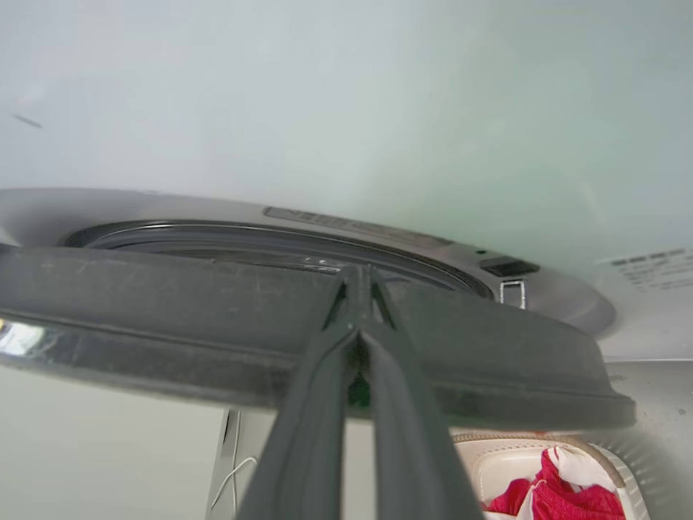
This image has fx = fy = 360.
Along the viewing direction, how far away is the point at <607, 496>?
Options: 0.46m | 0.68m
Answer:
0.46m
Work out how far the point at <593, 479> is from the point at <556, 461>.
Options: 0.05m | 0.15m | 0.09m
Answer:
0.05m
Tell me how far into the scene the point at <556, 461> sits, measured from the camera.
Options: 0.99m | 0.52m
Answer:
0.52m
